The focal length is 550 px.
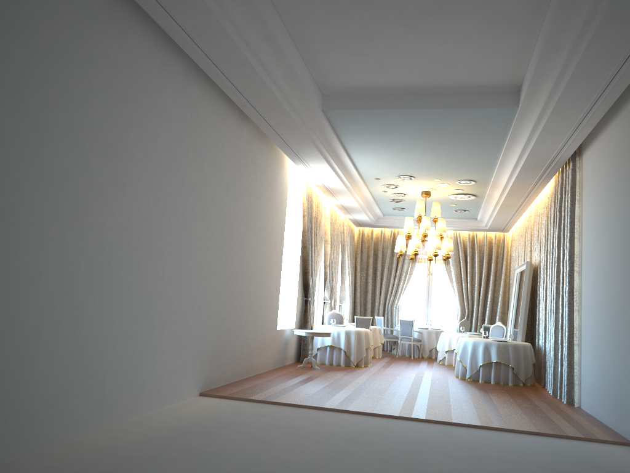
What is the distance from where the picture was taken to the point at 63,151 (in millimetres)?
4635

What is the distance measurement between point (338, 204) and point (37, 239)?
10.8m

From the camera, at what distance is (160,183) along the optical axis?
6230 millimetres

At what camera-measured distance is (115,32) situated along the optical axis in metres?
5.29

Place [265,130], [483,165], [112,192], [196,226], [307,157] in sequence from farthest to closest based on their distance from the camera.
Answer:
1. [483,165]
2. [307,157]
3. [265,130]
4. [196,226]
5. [112,192]

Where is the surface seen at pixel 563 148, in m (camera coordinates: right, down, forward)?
(3.95, -1.40, 8.68)

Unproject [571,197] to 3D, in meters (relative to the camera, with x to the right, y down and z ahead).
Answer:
(4.40, -0.67, 9.37)

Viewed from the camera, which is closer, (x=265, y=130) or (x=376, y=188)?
(x=265, y=130)

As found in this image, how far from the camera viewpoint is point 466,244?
18.0 metres

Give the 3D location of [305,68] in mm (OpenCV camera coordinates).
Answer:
(-130, -2302, 7464)

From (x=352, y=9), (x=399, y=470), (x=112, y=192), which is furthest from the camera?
(x=352, y=9)

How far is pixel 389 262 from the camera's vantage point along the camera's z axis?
18.4m

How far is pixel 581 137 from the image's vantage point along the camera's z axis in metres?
8.14

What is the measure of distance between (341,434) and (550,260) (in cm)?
698

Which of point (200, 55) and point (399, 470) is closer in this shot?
point (399, 470)

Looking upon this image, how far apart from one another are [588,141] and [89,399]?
26.6 feet

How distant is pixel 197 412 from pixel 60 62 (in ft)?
13.3

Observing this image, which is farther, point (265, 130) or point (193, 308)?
point (265, 130)

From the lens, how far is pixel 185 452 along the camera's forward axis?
471cm

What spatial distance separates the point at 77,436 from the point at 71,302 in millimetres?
1254

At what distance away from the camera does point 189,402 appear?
6973 mm

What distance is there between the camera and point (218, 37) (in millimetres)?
5824

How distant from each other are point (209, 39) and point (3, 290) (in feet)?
10.9
